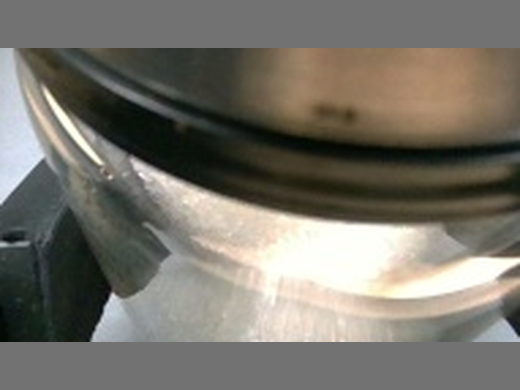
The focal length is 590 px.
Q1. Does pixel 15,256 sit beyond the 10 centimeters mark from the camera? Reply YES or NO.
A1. NO

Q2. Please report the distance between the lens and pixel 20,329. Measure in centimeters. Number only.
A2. 7.2

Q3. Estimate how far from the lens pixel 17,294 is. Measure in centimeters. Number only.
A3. 7.0

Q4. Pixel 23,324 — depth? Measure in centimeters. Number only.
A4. 7.1

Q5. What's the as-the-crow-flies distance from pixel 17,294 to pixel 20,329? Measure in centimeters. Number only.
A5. 0.5

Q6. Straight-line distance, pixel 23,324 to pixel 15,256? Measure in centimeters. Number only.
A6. 0.9

